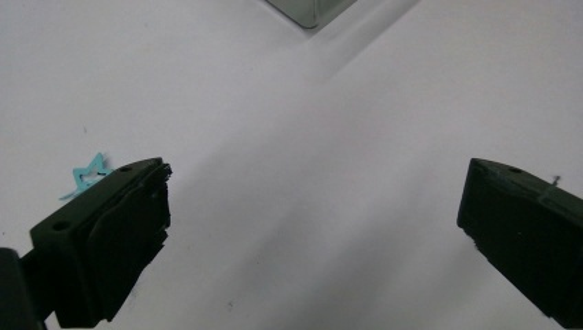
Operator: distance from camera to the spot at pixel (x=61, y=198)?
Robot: 15.0 cm
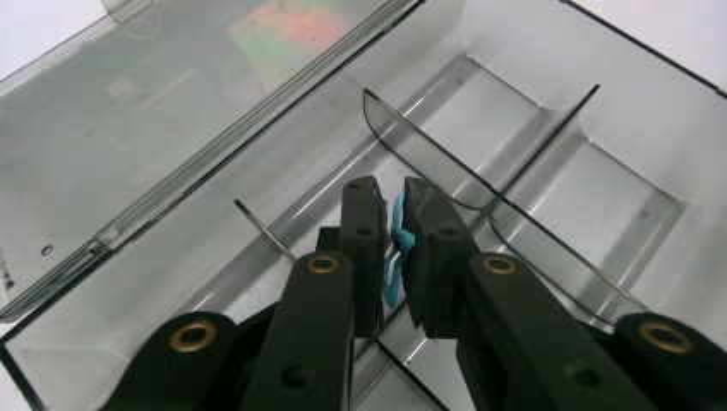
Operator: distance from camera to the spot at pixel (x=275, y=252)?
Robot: 13.5 cm
